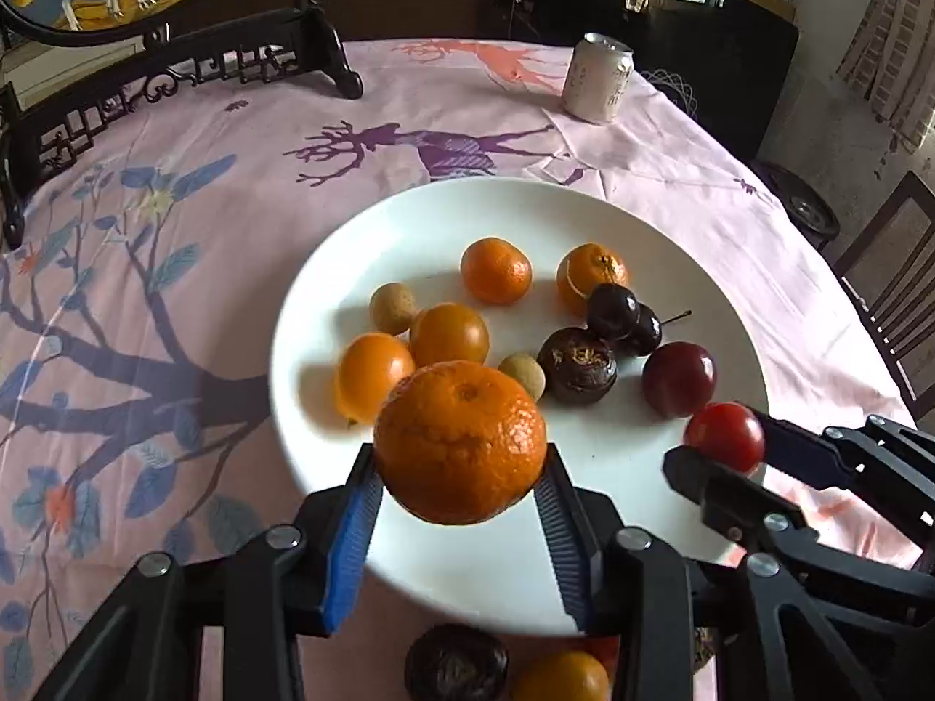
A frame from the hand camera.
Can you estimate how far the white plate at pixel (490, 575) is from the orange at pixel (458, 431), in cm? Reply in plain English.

As the crow flies, the orange at pixel (458, 431) to the white plate at pixel (490, 575) is 9.6 cm.

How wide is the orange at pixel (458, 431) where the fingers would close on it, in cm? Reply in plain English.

To grasp the orange at pixel (458, 431), the gripper must open about 4.1 cm.

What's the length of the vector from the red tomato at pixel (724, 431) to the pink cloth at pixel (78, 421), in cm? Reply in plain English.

The distance separating the red tomato at pixel (724, 431) and the pink cloth at pixel (78, 421) is roughly 30.2 cm.

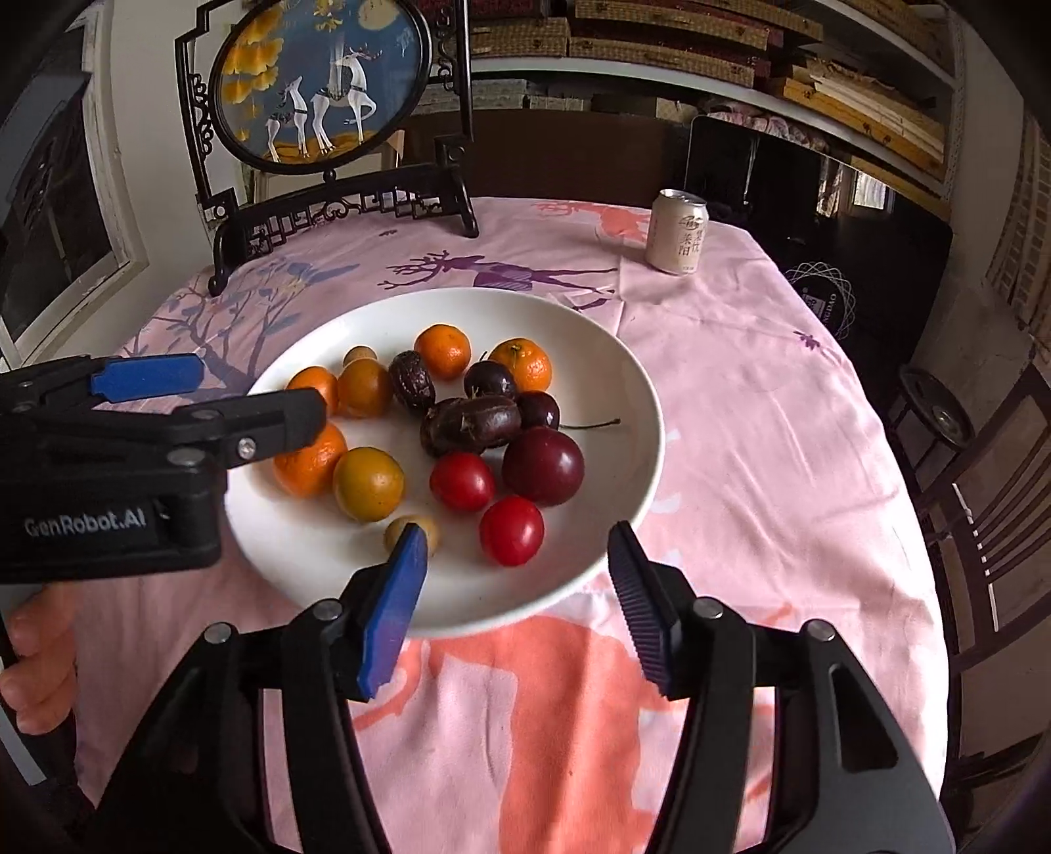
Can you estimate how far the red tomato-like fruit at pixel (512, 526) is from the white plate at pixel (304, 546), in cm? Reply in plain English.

As the crow flies, the white plate at pixel (304, 546) to the red tomato-like fruit at pixel (512, 526) is 11.0 cm.

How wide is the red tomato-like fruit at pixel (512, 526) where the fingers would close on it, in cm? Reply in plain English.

To grasp the red tomato-like fruit at pixel (512, 526), the gripper must open about 3.0 cm.

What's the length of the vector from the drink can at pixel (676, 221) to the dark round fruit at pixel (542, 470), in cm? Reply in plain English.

The distance separating the drink can at pixel (676, 221) and the dark round fruit at pixel (542, 470) is roughly 33.5 cm.

